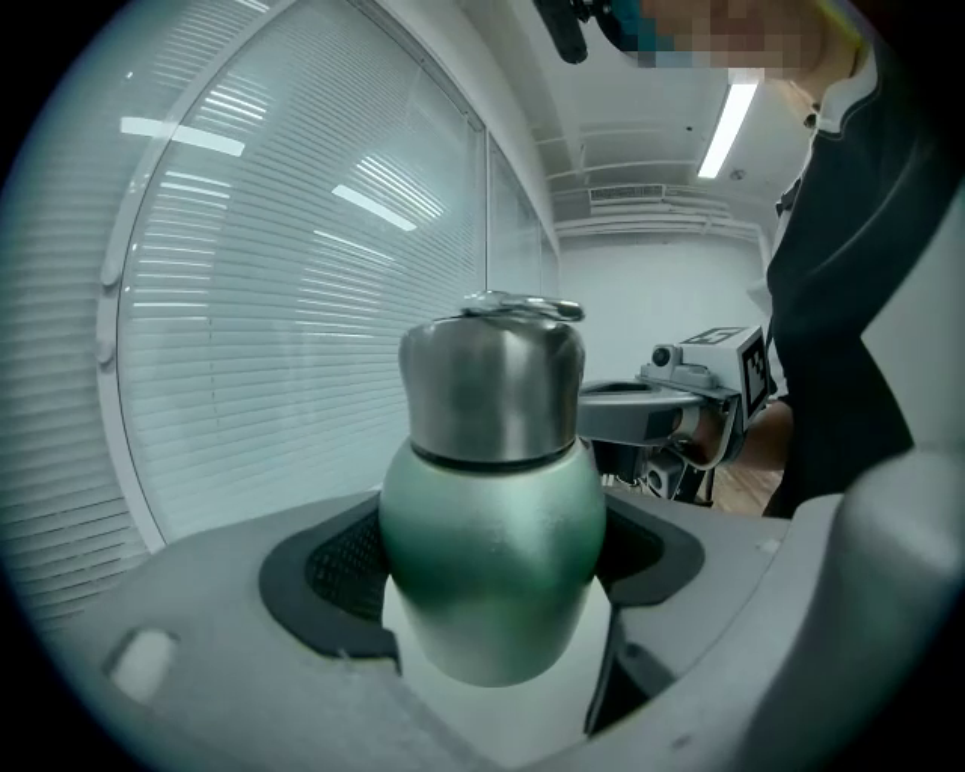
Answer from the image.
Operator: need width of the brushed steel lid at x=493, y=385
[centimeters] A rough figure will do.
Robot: 6cm.
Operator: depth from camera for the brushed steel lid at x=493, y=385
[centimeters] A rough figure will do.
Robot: 7cm.
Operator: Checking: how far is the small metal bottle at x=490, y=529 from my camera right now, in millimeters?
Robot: 66mm.
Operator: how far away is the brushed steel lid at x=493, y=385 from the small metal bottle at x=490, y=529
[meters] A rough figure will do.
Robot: 0.05m.
